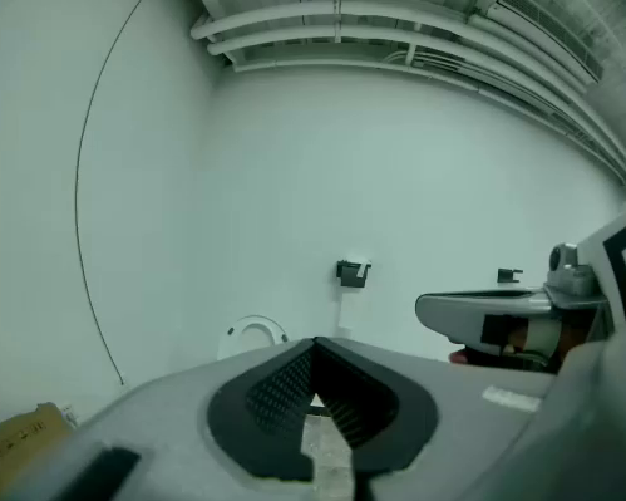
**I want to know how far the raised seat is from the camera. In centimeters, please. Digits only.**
82.0

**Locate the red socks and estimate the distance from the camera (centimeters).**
no red socks in view

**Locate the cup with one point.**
can't see any cup

